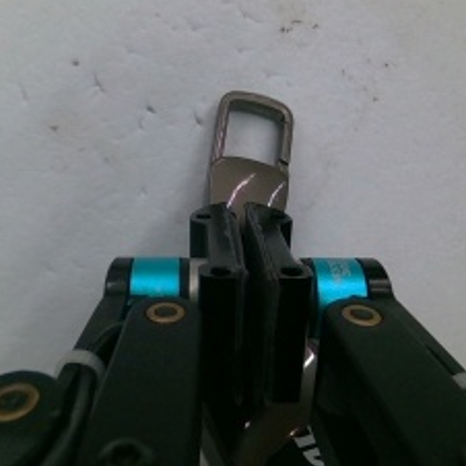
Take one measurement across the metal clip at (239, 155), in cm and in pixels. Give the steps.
Real size ≈ 2.2 cm
Endpoints: (212, 153), (288, 159)
Apparent size = √((288 - 212)² + (159 - 153)²) = 76 px
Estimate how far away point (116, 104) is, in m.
0.126
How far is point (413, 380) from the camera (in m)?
0.058
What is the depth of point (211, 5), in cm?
13.2
